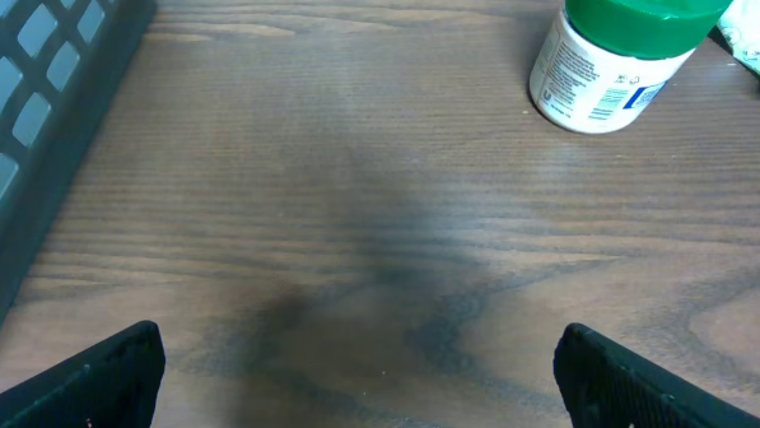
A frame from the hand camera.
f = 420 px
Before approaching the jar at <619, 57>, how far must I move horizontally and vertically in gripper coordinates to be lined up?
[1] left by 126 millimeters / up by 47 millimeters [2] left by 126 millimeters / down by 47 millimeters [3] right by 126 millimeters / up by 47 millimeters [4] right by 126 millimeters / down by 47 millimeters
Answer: 3
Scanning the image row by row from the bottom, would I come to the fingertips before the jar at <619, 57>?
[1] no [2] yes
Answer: 2
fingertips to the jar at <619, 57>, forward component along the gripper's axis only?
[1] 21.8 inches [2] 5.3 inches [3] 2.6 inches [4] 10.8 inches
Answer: 2
